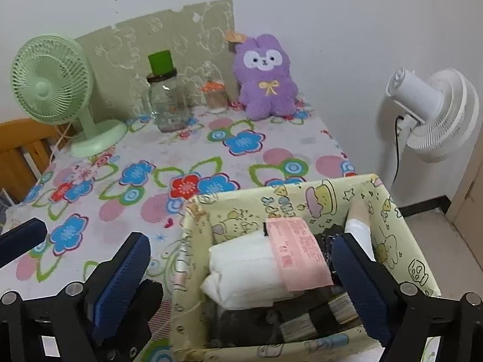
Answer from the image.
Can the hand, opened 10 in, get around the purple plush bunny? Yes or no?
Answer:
Yes
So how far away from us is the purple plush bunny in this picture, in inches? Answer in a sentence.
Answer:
Along the camera's viewing axis, the purple plush bunny is 21.7 in out.
